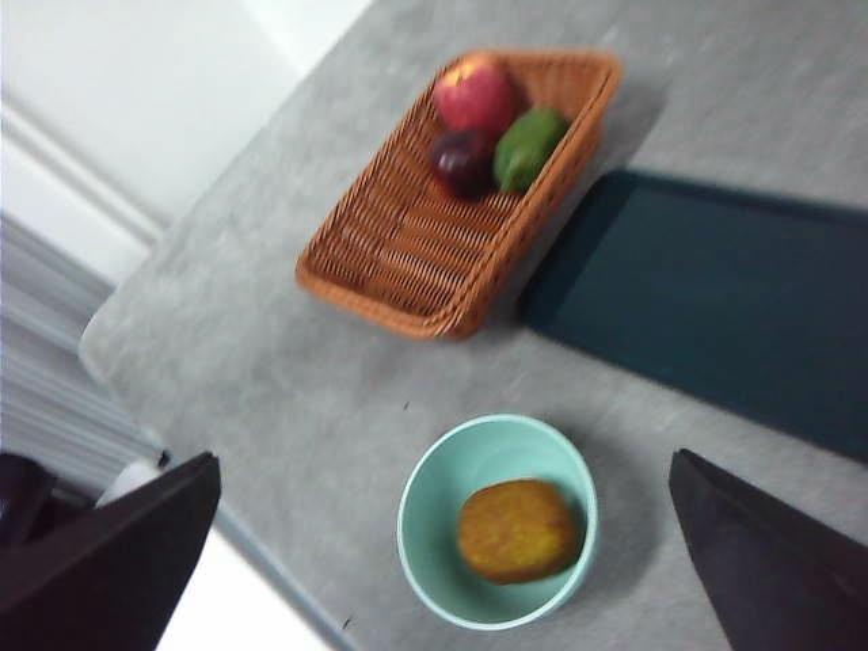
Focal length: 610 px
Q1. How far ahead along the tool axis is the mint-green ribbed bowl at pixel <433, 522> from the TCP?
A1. Around 210 mm to go.

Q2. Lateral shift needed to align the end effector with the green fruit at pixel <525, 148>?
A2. 64 mm right, roughly.

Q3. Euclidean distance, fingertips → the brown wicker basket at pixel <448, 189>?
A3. approx 440 mm

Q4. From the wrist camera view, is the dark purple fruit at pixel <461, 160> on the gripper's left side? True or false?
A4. False.

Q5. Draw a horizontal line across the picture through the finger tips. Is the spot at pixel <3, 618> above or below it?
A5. In the picture, the spot at pixel <3, 618> is below the finger tips.

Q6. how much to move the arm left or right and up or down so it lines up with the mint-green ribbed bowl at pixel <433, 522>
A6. 8 mm left and 185 mm down.

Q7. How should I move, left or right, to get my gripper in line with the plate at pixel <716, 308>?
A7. For the plate at pixel <716, 308>, it's right.

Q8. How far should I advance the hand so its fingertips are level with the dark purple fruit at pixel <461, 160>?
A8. About 423 mm.

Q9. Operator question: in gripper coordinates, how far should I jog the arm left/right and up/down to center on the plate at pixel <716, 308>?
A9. The gripper should go 180 mm right and 66 mm down.

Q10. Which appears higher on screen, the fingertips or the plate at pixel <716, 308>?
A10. The plate at pixel <716, 308> is higher in the photo.

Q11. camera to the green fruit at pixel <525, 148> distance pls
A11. It's roughly 489 mm from the lens.

